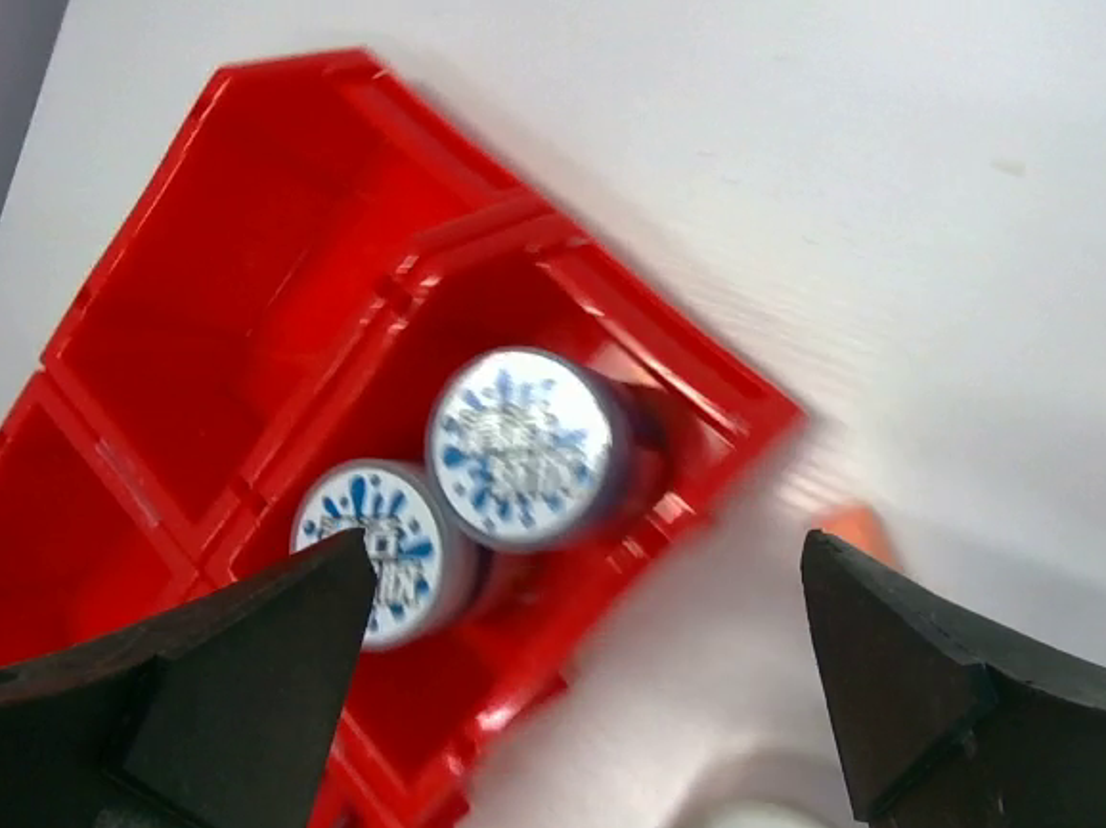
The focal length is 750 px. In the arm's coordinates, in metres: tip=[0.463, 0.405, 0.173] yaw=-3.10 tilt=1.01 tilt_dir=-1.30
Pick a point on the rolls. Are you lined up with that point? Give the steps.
Rolls: pixel (525, 446)
Spot straight below the gripper: (677, 542)
Error right in the picture ≈ -0.049 m
Error up in the picture ≈ 0.029 m
Picture right, in the arm's axes = (cos(yaw), sin(yaw)) = (cos(-3.10), sin(-3.10)) = (-0.999, -0.042)
Picture up, in the arm's axes = (-sin(yaw), cos(yaw)) = (0.042, -0.999)
Move = error right * picture right + error up * picture up = -0.049 * (-0.999, -0.042) + 0.029 * (0.042, -0.999) = (0.050, -0.027) m
New position = tip + move = (0.463, 0.405) + (0.050, -0.027) = (0.513, 0.378) m
Distance to move = sqrt(0.050^2 + (-0.027)^2) = 0.057 m
Lined up (within 0.02 m)? 0.057 >= 0.02, so no
